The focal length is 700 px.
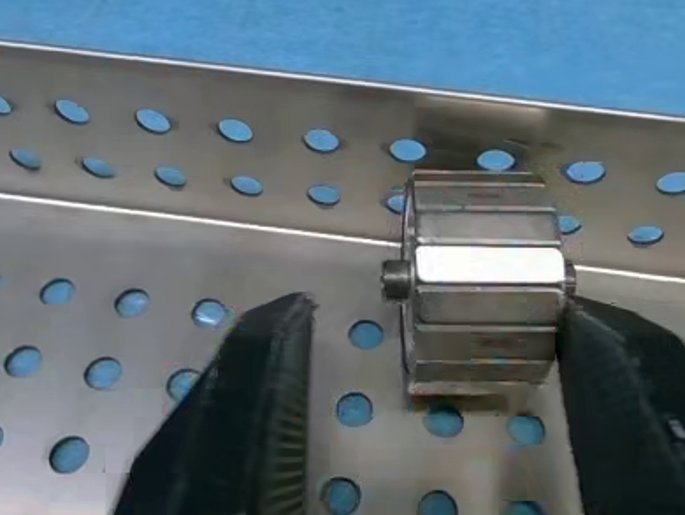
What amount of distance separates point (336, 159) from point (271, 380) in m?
0.061

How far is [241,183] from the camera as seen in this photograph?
5.38 inches

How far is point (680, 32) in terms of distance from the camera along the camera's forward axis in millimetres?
172

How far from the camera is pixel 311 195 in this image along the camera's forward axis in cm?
13.6

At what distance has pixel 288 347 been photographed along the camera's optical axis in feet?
0.277

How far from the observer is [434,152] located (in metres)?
0.122

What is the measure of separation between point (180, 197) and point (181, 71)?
0.032 m

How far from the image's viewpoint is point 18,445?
12.0 centimetres

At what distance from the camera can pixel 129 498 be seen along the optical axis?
0.212ft

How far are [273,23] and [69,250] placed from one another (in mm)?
75

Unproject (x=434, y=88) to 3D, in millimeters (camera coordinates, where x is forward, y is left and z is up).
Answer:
(113, -15, 27)

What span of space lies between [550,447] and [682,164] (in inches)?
2.08

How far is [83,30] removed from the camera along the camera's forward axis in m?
0.171

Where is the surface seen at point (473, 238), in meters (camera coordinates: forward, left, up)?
(0.101, -0.019, 0.003)

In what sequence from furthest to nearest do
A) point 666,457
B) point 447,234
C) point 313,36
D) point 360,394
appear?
point 313,36 > point 360,394 > point 447,234 > point 666,457

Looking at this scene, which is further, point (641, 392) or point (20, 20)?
point (20, 20)

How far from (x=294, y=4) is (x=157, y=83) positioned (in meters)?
0.070

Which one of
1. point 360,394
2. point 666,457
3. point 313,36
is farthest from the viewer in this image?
point 313,36

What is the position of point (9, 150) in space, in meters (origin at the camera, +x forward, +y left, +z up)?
(0.140, 0.067, 0.022)

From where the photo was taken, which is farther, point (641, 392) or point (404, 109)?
point (404, 109)

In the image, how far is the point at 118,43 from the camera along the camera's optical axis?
16.8 centimetres

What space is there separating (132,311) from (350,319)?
0.043 metres

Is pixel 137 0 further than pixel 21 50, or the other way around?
pixel 137 0
